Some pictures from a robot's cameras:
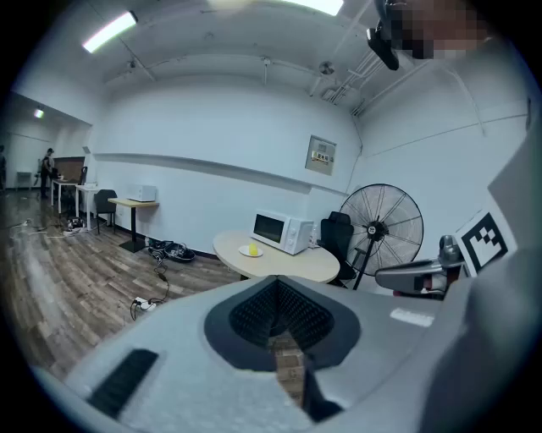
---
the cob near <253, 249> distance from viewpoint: 29.5 inches
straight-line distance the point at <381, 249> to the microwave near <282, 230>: 34.7 inches
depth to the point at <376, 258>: 36.4 inches
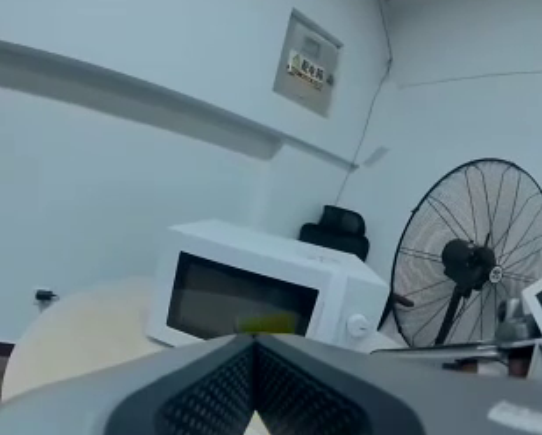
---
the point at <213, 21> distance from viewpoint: 42.8 inches
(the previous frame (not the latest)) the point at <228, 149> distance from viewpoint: 64.1 inches
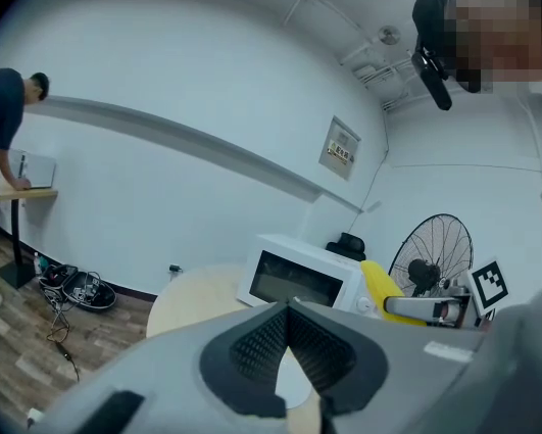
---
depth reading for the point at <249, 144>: 44.3 inches
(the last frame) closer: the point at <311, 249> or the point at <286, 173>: The point at <311, 249>
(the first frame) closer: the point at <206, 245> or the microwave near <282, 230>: The microwave near <282, 230>
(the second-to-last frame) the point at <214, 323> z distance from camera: 19.2 inches
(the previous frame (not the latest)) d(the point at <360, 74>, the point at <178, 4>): 52.0 inches
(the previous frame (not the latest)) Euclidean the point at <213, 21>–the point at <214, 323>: 52.0 inches
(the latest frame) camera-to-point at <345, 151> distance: 58.6 inches
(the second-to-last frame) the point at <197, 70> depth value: 43.3 inches
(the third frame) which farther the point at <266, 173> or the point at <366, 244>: The point at <366, 244>
